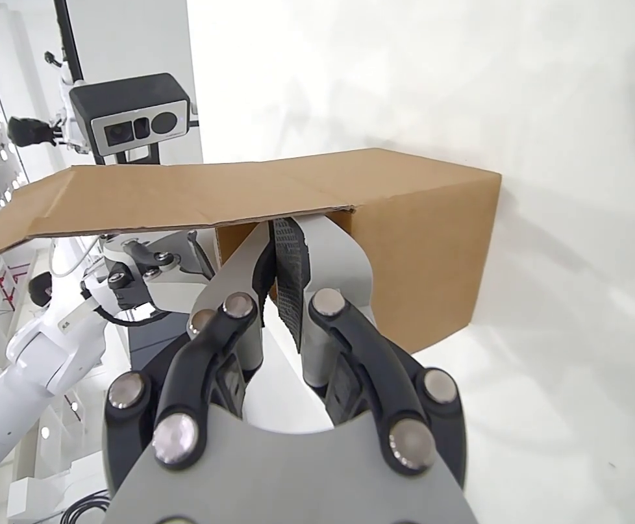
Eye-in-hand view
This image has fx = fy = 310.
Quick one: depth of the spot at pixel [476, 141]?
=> 13.8 cm
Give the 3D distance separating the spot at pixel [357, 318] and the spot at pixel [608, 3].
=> 12.5 cm
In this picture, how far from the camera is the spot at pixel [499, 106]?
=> 12.5 cm
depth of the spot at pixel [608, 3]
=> 8.4 cm
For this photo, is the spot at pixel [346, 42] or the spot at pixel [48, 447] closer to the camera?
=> The spot at pixel [346, 42]
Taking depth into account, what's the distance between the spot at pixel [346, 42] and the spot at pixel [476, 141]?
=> 11.7 cm
